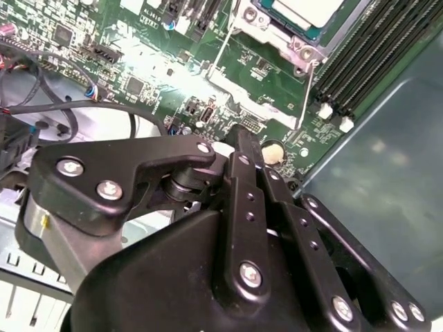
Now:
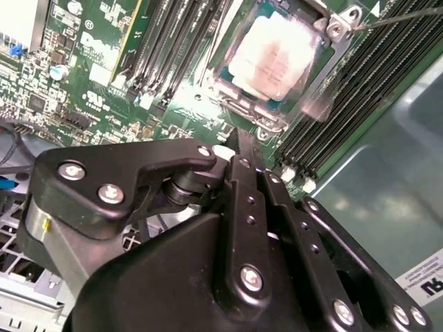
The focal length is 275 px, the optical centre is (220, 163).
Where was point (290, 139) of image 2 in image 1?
[329, 72]
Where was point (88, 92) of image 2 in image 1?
[118, 22]
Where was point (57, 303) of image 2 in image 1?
hidden
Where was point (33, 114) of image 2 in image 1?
[58, 48]
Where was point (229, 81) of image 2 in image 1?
[268, 7]
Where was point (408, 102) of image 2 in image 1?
out of view
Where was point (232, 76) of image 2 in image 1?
out of view
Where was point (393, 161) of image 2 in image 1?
out of view
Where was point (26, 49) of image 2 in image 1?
out of view
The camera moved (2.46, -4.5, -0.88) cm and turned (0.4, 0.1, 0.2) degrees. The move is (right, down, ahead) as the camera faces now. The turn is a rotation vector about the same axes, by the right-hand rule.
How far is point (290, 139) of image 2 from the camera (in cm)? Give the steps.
In image 1: (329, 72)
Lens distortion: small
Without the rotation = (329, 72) rotated by (-0.4, -0.1, -0.2) degrees = (328, 74)
Shift in y = 74 - 139 = -65 px
Pixels from centre = 74 - 163 = -89 px
Depth = (focal length * move down - pixels from centre * move ahead) / shift = (275 * (-4.5) - (-89) * (-0.88)) / (-65) = (-1237.5 - 78.32) / (-65) = -1315.82 / (-65) = 20.2 cm
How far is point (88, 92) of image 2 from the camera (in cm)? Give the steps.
In image 1: (118, 22)
Lens distortion: small
Without the rotation = (118, 22) rotated by (-0.4, -0.1, -0.2) degrees = (117, 25)
Shift in y = 25 - 92 = -67 px
Pixels from centre = 25 - 163 = -138 px
Depth = (focal length * move down - pixels from centre * move ahead) / shift = (275 * (-4.5) - (-138) * (-0.88)) / (-67) = (-1237.5 - 121.44) / (-67) = -1358.94 / (-67) = 20.3 cm
